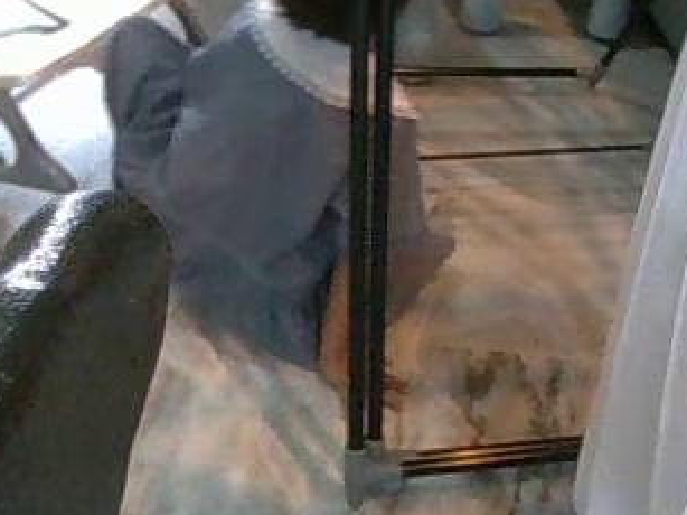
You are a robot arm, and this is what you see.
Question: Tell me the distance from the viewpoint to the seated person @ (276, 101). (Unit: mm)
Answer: It's roughly 924 millimeters from the lens.

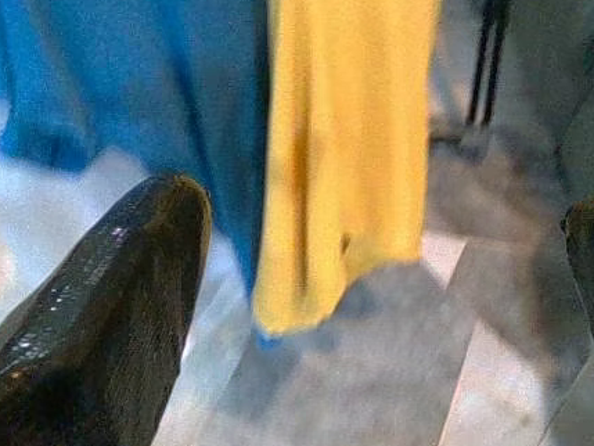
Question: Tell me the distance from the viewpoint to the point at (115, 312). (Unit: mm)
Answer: It's roughly 66 millimeters from the lens.

